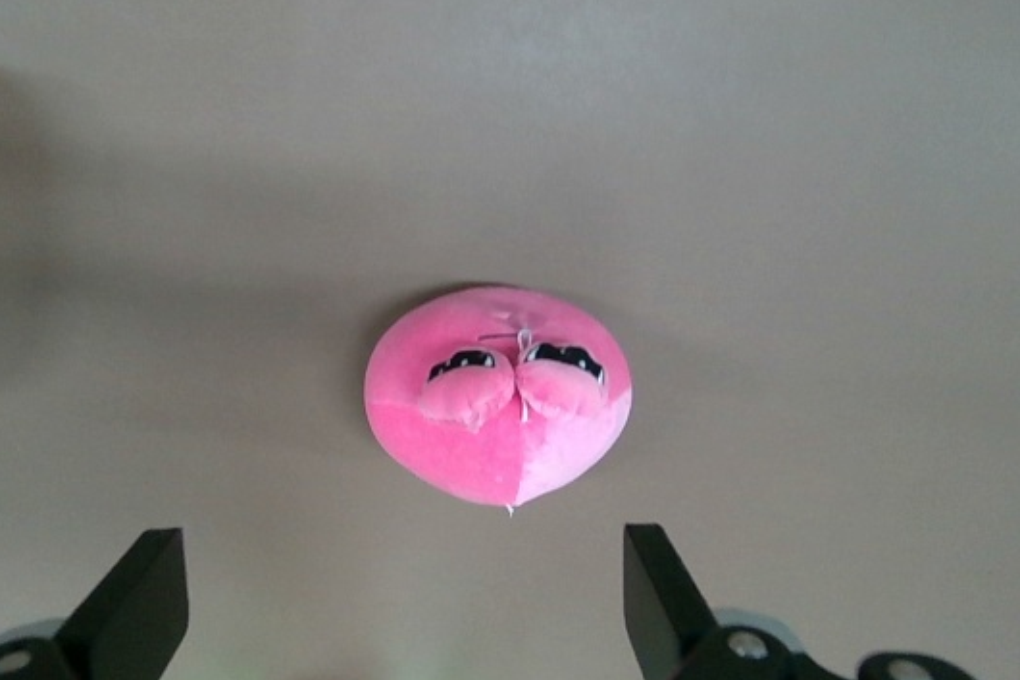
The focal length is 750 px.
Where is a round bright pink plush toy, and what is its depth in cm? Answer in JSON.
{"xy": [495, 386], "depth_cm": 41.8}
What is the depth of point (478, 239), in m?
0.581
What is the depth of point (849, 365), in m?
0.620
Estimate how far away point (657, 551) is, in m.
0.133
